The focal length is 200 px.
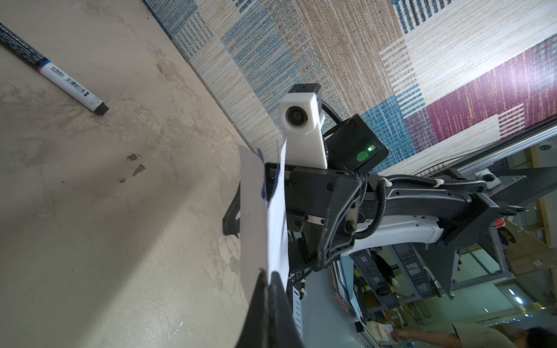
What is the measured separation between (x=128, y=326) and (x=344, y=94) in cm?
61.0

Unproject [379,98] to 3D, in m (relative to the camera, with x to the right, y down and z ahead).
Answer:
(0.284, -0.200, 0.564)

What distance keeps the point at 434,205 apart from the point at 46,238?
20.32 inches

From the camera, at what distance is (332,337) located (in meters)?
0.508

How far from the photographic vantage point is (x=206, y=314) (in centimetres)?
25.1

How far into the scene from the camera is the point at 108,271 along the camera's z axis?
7.18 inches

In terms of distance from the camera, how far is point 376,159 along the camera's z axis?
26.7cm

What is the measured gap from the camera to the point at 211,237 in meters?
0.314

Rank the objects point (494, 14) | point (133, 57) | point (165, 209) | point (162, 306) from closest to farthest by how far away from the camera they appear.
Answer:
1. point (162, 306)
2. point (165, 209)
3. point (133, 57)
4. point (494, 14)

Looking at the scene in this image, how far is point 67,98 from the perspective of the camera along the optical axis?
0.215m

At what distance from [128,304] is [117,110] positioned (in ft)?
0.758

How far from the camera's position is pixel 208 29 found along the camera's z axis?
51.1cm

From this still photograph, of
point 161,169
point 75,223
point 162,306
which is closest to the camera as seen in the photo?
point 75,223

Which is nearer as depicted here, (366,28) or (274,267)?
(274,267)

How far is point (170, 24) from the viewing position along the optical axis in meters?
0.509

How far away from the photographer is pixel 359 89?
556 millimetres

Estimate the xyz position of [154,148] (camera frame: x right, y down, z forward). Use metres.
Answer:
(-0.191, -0.037, 0.293)

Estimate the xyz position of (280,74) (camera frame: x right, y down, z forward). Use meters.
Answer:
(0.005, -0.265, 0.549)

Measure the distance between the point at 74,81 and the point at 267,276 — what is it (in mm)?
306

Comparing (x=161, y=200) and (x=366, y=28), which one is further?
(x=366, y=28)

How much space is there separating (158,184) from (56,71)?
15.9 centimetres

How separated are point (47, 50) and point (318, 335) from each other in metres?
0.646

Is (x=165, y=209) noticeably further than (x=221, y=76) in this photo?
No
